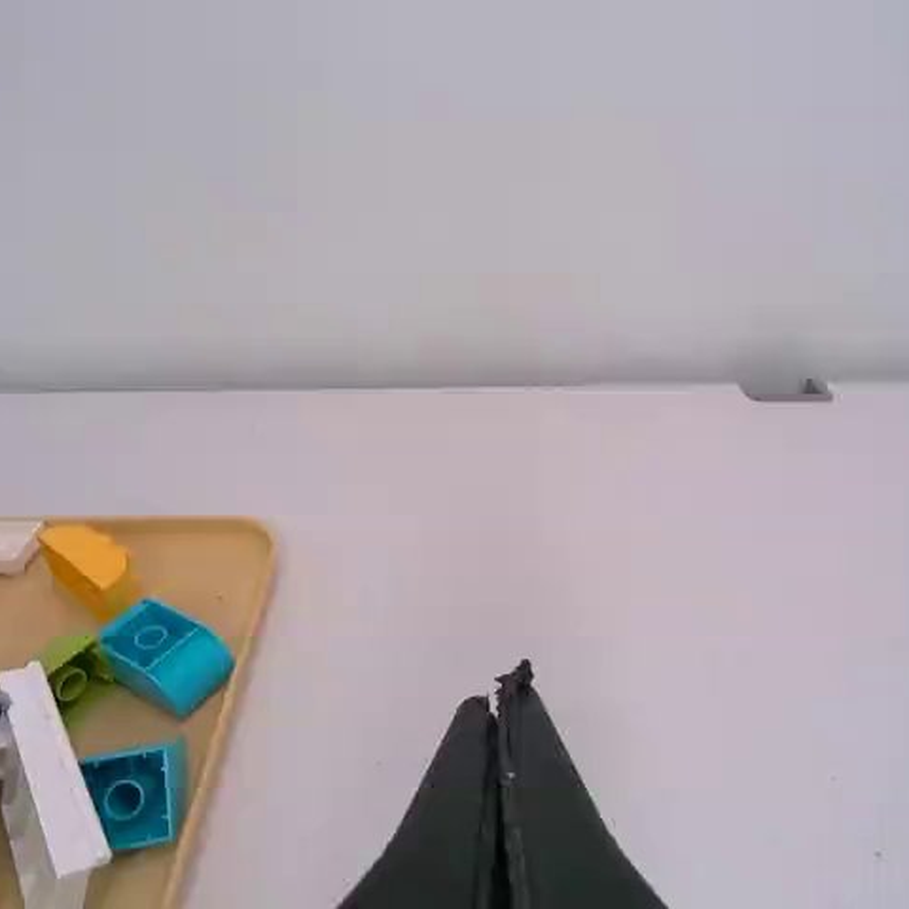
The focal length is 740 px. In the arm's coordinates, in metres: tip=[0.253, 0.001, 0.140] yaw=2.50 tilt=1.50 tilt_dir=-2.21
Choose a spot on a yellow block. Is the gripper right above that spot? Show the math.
Yellow block: pixel (91, 570)
Going straight down, the gripper lands: below the picture
Gap right in the picture: about -0.188 m
Gap up in the picture: about 0.202 m
Picture right, in the arm's axes = (cos(yaw), sin(yaw)) = (cos(2.50), sin(2.50)) = (-0.801, 0.598)
Picture up, in the arm's axes = (-sin(yaw), cos(yaw)) = (-0.598, -0.801)
Move = gap right * picture right + gap up * picture up = -0.188 * (-0.801, 0.598) + 0.202 * (-0.598, -0.801) = (0.030, -0.274) m
Target = tip + move = (0.253, 0.001) + (0.030, -0.274) = (0.283, -0.273) m
Distance to move = sqrt(0.030^2 + (-0.274)^2) = 0.276 m
Lined up (within 0.02 m)? 0.276 >= 0.02, so no
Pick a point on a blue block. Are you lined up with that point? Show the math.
Blue block: pixel (167, 656)
Going straight down, the gripper lands: below the picture
Gap right in the picture: about -0.140 m
Gap up in the picture: about 0.160 m
Picture right, in the arm's axes = (cos(yaw), sin(yaw)) = (cos(2.50), sin(2.50)) = (-0.801, 0.598)
Picture up, in the arm's axes = (-sin(yaw), cos(yaw)) = (-0.598, -0.801)
Move = gap right * picture right + gap up * picture up = -0.140 * (-0.801, 0.598) + 0.160 * (-0.598, -0.801) = (0.016, -0.212) m
Target = tip + move = (0.253, 0.001) + (0.016, -0.212) = (0.269, -0.211) m
Distance to move = sqrt(0.016^2 + (-0.212)^2) = 0.213 m
Lined up (within 0.02 m)? 0.213 >= 0.02, so no
